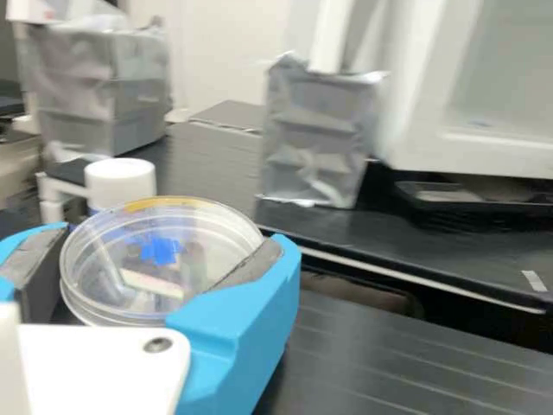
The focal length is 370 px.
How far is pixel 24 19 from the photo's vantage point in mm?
317

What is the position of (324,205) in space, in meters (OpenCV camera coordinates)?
(0.039, -0.002, 0.329)

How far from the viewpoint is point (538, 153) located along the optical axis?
0.323 metres

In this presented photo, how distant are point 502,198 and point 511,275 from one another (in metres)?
0.102

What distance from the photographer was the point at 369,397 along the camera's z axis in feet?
0.502

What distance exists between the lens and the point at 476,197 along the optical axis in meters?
0.327

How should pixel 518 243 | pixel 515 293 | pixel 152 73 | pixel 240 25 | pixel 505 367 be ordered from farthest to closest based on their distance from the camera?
pixel 240 25 > pixel 152 73 > pixel 518 243 > pixel 515 293 > pixel 505 367

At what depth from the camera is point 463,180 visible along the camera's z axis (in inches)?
14.48

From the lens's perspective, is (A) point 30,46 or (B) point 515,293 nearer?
(B) point 515,293

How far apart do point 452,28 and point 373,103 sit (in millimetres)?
71

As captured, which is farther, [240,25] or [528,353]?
[240,25]

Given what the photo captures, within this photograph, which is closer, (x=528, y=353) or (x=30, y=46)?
(x=528, y=353)

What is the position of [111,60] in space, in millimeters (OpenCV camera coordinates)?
(-146, -128, 332)

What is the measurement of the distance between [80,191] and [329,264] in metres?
0.209

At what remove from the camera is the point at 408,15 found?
294 mm

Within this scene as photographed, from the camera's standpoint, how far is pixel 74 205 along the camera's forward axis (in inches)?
12.74

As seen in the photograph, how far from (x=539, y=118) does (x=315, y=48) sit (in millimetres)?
301

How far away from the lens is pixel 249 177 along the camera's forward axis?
1.239ft

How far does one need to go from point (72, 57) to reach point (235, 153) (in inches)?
7.18

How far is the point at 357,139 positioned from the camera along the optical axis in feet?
0.986

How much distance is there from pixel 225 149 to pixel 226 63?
31.30 inches

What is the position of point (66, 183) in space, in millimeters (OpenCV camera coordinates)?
(-176, -19, 314)

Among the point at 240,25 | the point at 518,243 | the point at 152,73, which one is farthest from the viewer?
the point at 240,25
